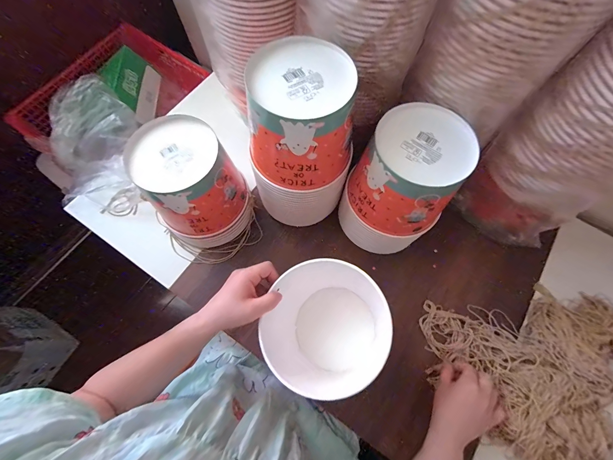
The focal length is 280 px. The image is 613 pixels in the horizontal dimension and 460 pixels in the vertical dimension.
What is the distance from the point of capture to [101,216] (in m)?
0.546

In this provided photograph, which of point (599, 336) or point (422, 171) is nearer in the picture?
point (422, 171)

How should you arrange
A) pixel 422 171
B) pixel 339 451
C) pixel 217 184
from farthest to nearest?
pixel 339 451
pixel 217 184
pixel 422 171

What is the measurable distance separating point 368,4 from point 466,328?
0.494 metres

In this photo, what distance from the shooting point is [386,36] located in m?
0.333

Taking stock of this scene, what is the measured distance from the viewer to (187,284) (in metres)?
0.507

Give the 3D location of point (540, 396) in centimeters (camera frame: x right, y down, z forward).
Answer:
(34.0, 24.3, 40.4)

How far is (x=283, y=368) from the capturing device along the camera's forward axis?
0.464m

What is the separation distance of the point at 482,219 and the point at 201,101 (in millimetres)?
689

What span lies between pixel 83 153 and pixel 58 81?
370 mm

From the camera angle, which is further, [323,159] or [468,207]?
[468,207]

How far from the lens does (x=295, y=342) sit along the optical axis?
0.472m

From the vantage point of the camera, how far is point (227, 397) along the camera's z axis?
35.6 centimetres

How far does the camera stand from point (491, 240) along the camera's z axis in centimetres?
54.6

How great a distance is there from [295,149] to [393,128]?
5.32 inches

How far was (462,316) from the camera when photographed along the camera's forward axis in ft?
1.596

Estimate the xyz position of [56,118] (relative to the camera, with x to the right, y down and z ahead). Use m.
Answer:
(-0.555, -0.247, 0.614)

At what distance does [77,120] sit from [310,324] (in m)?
0.653

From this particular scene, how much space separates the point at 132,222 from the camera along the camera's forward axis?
21.53 inches

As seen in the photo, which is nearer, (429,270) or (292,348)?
(292,348)

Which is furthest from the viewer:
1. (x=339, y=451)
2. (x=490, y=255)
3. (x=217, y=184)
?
(x=490, y=255)

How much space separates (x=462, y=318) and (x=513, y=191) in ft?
0.743

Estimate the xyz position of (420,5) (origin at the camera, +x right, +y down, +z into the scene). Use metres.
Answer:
(0.127, -0.251, 0.309)
